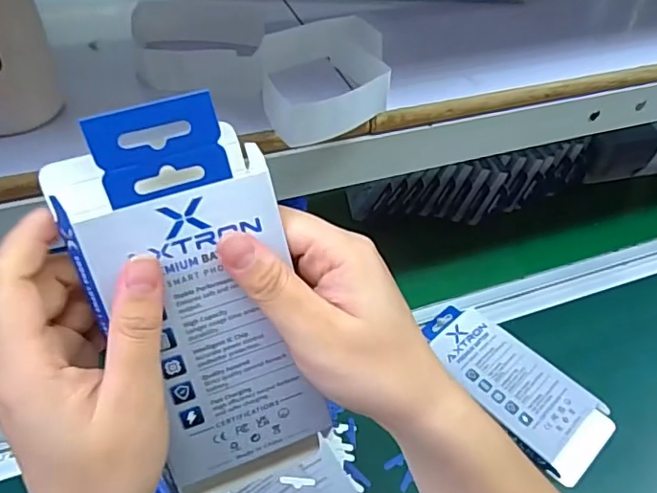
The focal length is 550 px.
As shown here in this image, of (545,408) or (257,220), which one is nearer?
(257,220)

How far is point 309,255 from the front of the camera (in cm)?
24.1

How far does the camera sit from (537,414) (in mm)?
455

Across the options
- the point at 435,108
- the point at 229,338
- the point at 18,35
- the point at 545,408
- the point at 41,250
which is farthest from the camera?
the point at 545,408

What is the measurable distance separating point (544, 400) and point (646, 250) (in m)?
0.26

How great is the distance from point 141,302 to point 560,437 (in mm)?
369

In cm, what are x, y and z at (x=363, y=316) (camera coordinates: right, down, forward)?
(1.5, 2.9, 23.0)

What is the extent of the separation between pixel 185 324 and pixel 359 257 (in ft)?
0.26

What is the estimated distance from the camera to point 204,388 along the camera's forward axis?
250 millimetres

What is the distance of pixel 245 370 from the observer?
254 millimetres

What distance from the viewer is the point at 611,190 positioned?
70.9 centimetres

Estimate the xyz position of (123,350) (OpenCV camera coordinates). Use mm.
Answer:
(-78, 40, 213)

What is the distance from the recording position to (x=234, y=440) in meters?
0.26

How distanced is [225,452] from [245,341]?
2.25 inches

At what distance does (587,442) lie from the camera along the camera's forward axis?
447 millimetres

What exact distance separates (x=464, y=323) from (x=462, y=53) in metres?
0.43

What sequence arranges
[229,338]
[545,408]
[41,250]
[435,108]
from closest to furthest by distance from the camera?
[41,250] < [229,338] < [435,108] < [545,408]

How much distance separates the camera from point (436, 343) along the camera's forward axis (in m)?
0.50

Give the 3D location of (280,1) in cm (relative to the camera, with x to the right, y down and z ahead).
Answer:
(-4.2, -21.4, 48.2)

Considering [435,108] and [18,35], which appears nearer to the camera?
[18,35]

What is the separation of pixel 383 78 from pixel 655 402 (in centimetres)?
38.5

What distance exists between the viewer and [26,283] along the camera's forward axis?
0.684 feet

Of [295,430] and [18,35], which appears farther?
[18,35]
